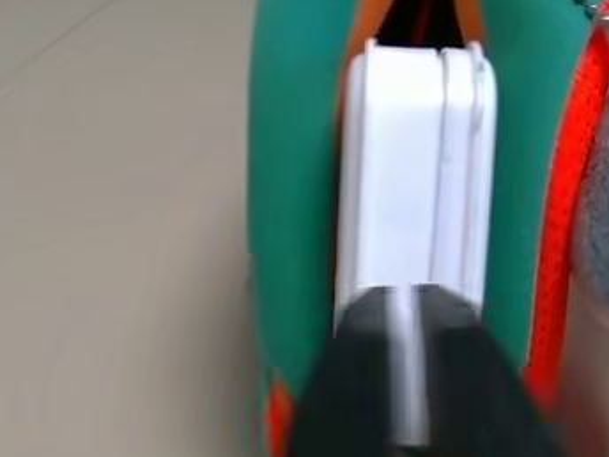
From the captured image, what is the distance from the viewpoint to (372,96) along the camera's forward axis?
13.0 centimetres

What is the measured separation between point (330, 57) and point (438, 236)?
53 mm

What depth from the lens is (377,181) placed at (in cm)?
13.0

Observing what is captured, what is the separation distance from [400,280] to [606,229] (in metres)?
0.05

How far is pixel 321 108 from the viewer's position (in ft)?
0.53

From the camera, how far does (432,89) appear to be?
13.1cm

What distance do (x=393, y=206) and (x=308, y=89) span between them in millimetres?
45

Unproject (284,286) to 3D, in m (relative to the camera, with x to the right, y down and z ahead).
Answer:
(-0.005, 0.014, 0.174)

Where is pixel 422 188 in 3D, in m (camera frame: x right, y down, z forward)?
(0.022, -0.007, 0.131)

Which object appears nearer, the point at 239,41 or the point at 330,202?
the point at 330,202

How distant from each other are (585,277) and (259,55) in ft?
0.29

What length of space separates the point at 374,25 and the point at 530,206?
54mm

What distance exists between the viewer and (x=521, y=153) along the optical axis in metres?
0.15

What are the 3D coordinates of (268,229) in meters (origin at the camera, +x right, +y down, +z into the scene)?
(-0.009, 0.000, 0.174)

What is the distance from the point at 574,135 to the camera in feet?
0.49

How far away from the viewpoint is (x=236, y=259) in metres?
0.39

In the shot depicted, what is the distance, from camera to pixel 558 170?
5.90 inches

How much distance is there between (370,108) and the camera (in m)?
0.13

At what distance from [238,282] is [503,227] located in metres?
0.24
